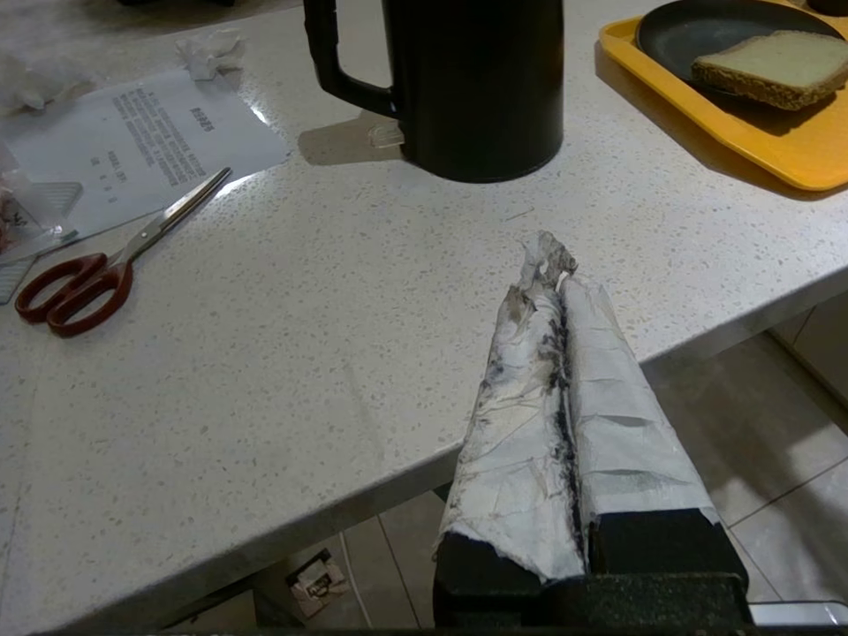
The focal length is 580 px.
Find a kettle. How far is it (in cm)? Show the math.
Pixel: (470, 98)
Edges: (326, 91), (562, 91)
Span in pixels = 562 − 326 = 236 px
True span ≈ 17.1 cm
Distance from the camera = focal length × true span / span in pixels = 580 × 17.1 / 236 = 42.0 cm
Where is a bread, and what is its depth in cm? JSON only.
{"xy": [788, 67], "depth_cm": 48.0}
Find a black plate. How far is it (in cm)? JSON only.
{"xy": [694, 27], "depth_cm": 58.6}
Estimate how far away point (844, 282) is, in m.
0.403
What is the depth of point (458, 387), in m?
0.332
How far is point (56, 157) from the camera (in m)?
0.471
